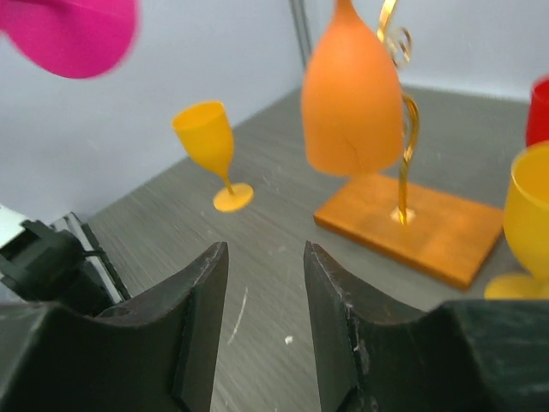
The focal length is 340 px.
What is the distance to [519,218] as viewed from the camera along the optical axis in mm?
247

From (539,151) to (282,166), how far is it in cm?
42.3

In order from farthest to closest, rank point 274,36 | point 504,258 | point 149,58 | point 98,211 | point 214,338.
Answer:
point 274,36 > point 98,211 > point 149,58 > point 504,258 > point 214,338

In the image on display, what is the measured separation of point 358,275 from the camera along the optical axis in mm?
412

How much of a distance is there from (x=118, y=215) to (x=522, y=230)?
638mm

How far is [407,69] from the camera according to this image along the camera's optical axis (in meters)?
0.754

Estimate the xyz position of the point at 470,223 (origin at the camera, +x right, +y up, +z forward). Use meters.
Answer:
(0.240, -0.016, 0.400)

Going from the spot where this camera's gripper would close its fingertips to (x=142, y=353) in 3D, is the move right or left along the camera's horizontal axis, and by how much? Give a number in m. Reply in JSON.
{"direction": "left", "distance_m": 0.018}

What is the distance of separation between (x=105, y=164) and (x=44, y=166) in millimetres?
112

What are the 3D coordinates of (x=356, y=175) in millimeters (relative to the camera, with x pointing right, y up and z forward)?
(68, 27, 265)

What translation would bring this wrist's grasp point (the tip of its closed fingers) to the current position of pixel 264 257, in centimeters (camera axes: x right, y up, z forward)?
(-0.5, -4.9, 32.7)

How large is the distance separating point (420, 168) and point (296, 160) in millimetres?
220

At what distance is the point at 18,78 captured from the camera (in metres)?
0.583

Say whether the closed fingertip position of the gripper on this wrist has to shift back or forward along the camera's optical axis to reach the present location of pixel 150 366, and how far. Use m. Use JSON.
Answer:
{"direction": "back", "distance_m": 0.092}

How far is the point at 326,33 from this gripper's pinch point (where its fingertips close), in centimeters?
17.0

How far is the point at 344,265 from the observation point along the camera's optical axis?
0.428 m

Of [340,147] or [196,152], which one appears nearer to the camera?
[340,147]

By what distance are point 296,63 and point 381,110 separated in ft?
2.538

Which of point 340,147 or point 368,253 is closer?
point 340,147

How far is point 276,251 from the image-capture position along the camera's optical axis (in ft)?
1.570

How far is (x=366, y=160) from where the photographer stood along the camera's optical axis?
10.04 inches

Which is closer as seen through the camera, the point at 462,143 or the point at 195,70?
the point at 462,143

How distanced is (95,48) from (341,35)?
0.151 m

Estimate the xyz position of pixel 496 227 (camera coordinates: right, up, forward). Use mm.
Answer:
(262, -20, 386)

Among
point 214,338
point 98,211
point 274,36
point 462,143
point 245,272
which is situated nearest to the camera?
point 214,338

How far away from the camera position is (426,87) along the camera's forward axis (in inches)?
28.27

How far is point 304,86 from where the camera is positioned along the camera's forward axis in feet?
0.823
